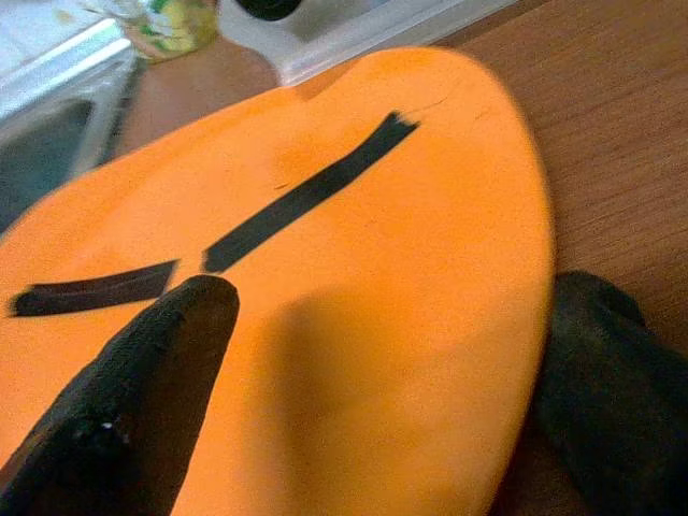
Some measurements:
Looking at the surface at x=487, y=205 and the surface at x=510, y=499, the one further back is the surface at x=487, y=205.
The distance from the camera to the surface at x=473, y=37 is 19.2 cm.
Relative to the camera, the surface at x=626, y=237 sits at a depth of 10.7 cm.
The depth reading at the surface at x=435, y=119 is 14.0 cm.
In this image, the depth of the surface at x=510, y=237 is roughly 10.2 cm.
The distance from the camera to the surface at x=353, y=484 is 8.5 cm.
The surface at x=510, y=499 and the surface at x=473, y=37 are 18.4 cm apart.
